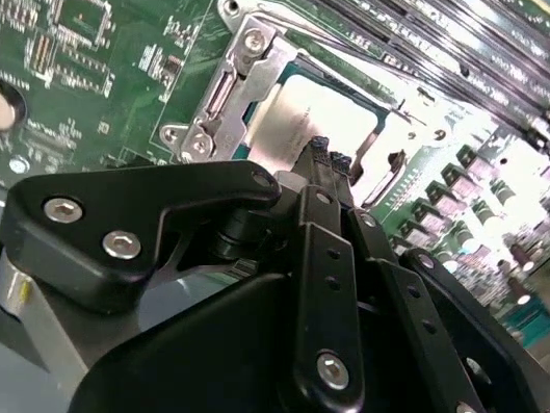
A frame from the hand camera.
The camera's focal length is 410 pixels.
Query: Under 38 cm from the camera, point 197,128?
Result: yes
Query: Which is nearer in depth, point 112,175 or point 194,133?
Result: point 112,175
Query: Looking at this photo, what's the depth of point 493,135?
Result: 16.4 cm
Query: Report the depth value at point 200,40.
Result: 15.0 cm
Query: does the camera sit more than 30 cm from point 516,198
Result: no
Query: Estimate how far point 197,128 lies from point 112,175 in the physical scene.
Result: 8.1 cm
